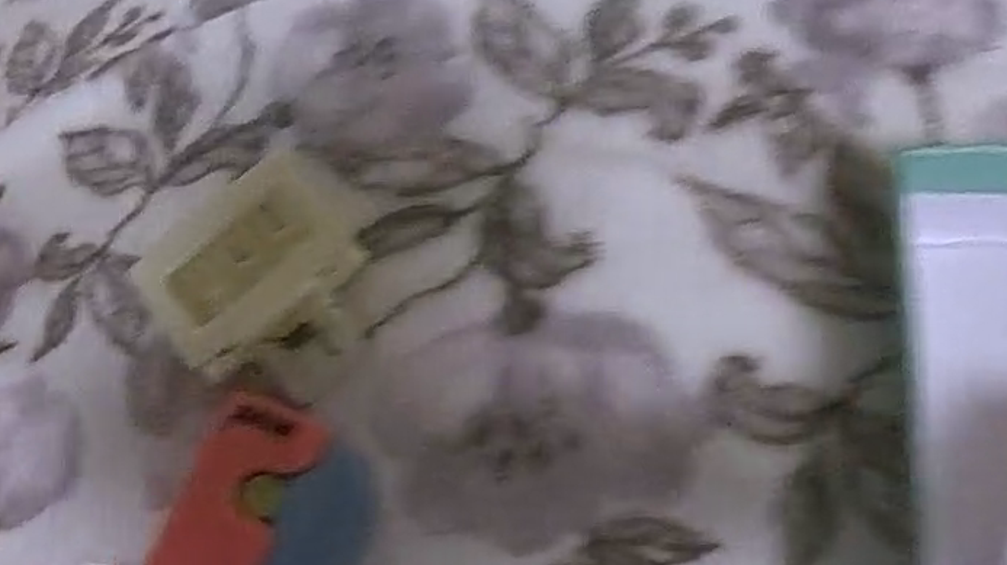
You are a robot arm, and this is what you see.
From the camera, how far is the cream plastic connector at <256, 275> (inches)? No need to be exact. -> around 8 inches
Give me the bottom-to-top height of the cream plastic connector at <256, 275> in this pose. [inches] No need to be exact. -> around 1 inch
